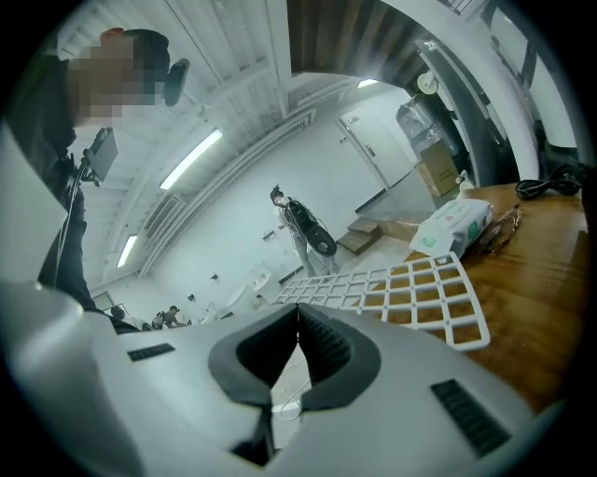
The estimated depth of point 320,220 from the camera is 2853 millimeters.
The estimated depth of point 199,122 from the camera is 1384 millimeters.
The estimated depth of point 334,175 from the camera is 2760 millimeters.
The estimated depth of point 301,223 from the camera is 1757 millimeters.
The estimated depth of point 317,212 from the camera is 2871 millimeters.
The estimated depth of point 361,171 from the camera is 2737 millimeters.
